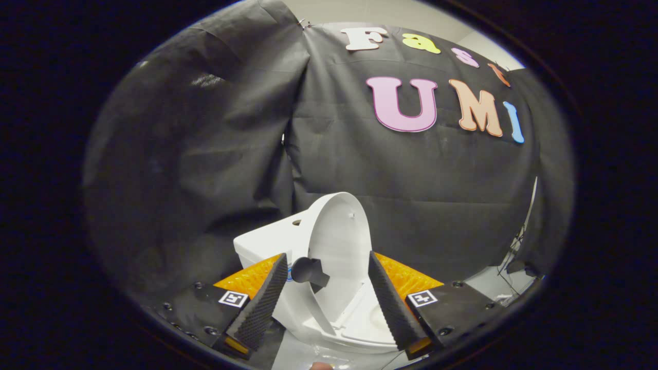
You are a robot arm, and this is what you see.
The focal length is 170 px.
From the camera, how far is the surface at (437, 96)?

About 51.0 cm.

Need depth of the surface at (280, 141) from the camera.

It's roughly 60.5 cm from the lens.

Is the surface at (395, 256) nearer to the camera than the surface at (244, 95), or the other way round?

The closer one is the surface at (244, 95).

What's the camera's distance to the surface at (298, 73)?

Its depth is about 56.4 cm.

Please tell me the depth of the surface at (400, 144) as seen from the camera.

That's 61.9 cm.

Judge whether the surface at (350, 303) lies more than 28 cm away from the camera. (Y/N)

Y

Compute the norm of the vector from the surface at (244, 95) to the surface at (350, 303).

approx 81.3 cm

